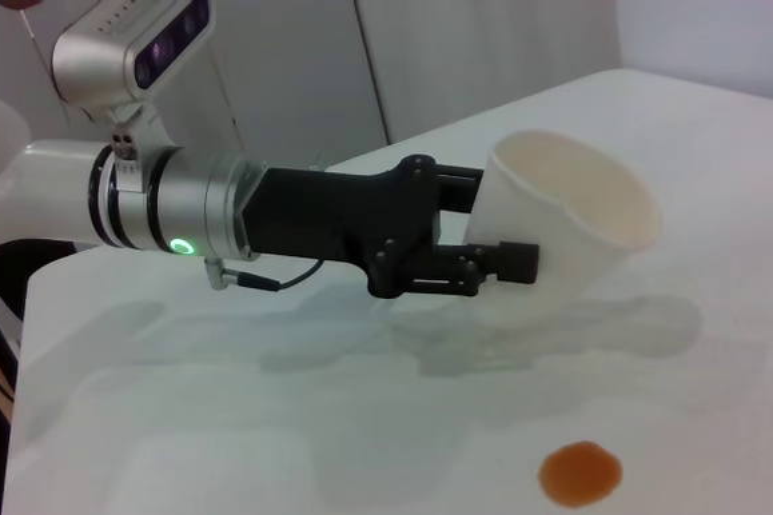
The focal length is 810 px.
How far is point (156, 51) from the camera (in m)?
0.36
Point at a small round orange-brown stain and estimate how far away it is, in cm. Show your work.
Pixel: (581, 472)
Edge pixels: (542, 489), (617, 459)
Size in pixels = sqrt((617 - 542)^2 + (489 - 459)^2) = 81 px
True size ≈ 3.4 cm
Distance = focal length * true size / size in pixels = 810 * 3.4 / 81 = 34.0 cm
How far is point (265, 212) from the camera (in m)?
0.39
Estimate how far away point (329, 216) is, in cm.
38.0
